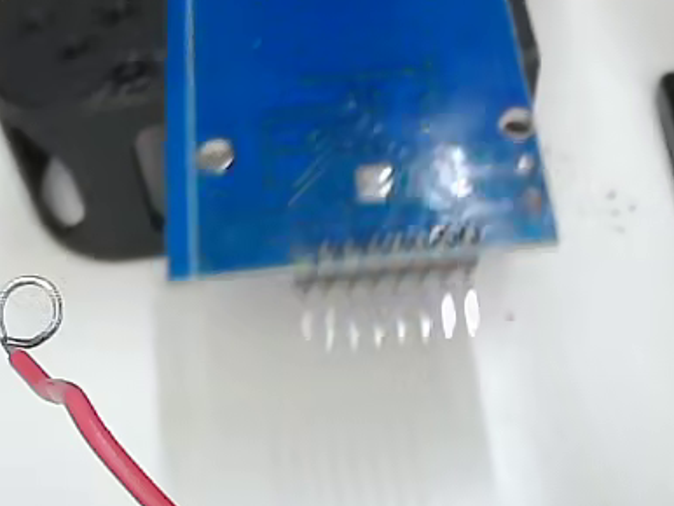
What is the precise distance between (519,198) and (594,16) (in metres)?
0.15

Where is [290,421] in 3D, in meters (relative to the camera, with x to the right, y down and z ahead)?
(-0.012, 0.045, 0.323)

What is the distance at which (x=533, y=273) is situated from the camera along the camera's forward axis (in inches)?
13.62

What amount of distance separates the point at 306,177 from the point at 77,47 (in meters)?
0.08

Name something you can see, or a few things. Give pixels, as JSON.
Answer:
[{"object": "ring terminal", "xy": [30, 313]}, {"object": "red wire", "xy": [102, 445]}, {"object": "circuit board", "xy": [346, 46]}]

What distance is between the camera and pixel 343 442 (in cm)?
32.0

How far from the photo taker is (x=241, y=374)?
331 mm

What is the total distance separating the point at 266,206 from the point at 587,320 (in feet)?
0.38

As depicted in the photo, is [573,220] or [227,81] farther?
[573,220]

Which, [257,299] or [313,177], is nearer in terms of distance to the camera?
[313,177]

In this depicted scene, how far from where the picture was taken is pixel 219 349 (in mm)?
335

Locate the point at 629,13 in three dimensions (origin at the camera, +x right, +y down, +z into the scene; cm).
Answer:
(10.1, -8.4, 39.8)

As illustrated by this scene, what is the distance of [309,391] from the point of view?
0.33 m

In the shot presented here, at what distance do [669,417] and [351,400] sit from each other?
89mm

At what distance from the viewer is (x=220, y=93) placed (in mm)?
285

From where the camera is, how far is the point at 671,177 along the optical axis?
36.3 cm

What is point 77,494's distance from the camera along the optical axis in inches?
12.32
